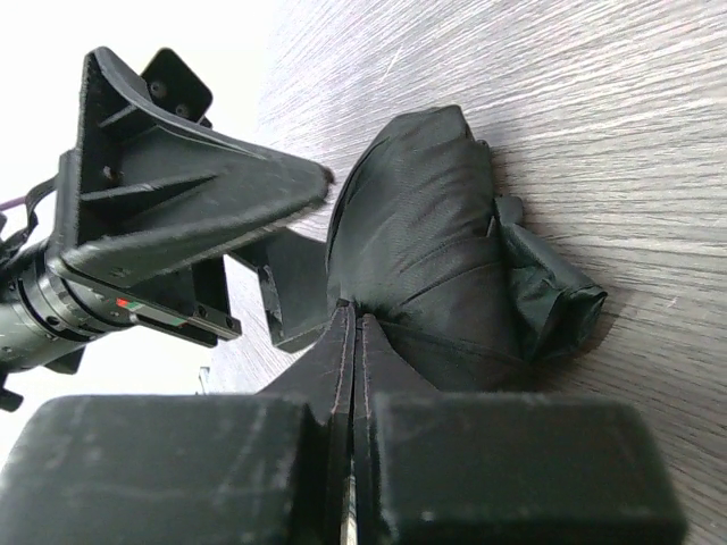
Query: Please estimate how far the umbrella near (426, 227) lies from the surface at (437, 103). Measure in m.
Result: 0.101 m
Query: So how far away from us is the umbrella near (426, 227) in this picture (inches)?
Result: 5.6 in
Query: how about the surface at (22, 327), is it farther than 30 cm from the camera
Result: no
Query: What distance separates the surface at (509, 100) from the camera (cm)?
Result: 17.1 cm
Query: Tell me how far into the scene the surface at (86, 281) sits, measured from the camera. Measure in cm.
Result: 14.0 cm
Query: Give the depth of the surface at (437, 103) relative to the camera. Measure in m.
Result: 0.215 m
